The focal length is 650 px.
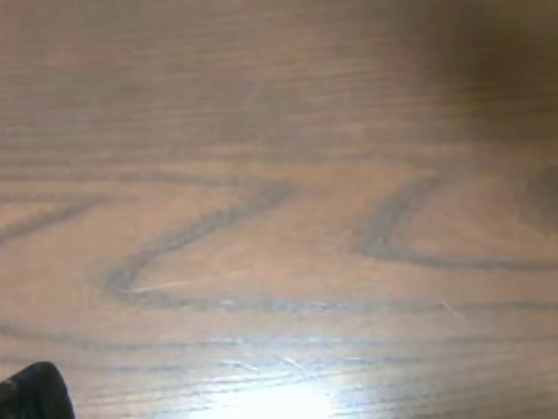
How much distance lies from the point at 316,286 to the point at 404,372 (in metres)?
0.06

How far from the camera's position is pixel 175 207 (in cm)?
36.6

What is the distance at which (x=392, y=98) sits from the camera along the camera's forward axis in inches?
13.73

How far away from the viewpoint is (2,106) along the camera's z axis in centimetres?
39.0

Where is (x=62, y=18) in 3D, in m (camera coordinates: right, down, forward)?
(-0.123, -0.111, 0.389)

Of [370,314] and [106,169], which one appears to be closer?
[370,314]

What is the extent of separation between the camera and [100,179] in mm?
375

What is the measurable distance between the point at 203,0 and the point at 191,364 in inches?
7.94

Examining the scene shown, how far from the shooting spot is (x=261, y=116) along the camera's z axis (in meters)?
0.36

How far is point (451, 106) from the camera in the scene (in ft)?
1.12

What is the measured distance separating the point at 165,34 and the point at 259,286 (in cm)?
15.3

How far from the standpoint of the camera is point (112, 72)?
38.0cm

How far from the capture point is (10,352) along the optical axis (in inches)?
14.76

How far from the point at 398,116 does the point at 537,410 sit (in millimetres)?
171

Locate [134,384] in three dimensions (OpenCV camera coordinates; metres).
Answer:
(-0.074, 0.091, 0.361)

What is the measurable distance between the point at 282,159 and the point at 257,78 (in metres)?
0.05

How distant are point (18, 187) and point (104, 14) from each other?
10.8 cm

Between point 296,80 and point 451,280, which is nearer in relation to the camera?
point 451,280

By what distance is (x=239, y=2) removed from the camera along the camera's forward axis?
37.0cm

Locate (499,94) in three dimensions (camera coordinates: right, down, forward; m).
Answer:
(0.121, -0.063, 0.338)

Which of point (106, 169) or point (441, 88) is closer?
point (441, 88)
